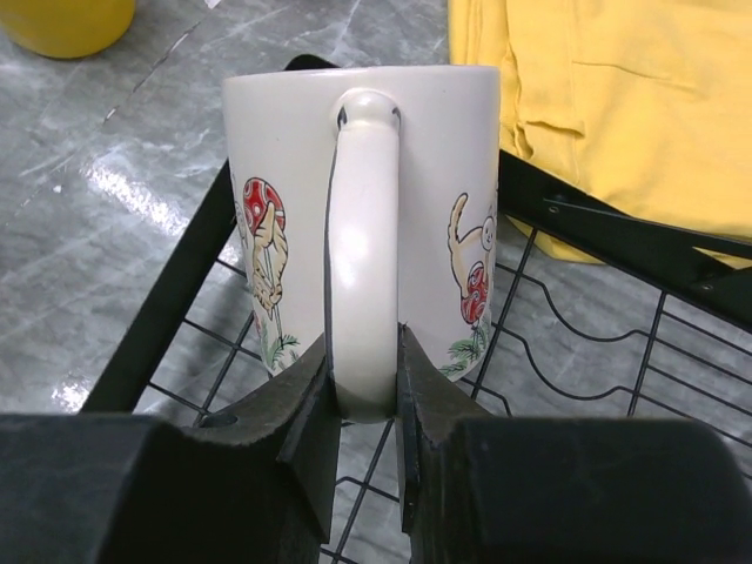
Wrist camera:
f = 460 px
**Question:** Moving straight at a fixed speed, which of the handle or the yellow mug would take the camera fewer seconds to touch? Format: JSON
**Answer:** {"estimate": "the handle"}

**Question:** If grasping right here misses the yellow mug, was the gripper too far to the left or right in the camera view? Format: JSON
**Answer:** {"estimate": "right"}

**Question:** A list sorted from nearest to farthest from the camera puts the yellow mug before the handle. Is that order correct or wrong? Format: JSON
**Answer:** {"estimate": "wrong"}

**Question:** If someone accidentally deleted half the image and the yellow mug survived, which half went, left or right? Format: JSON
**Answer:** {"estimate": "right"}

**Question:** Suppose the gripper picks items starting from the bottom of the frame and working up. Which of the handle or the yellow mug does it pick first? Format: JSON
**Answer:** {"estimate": "the handle"}

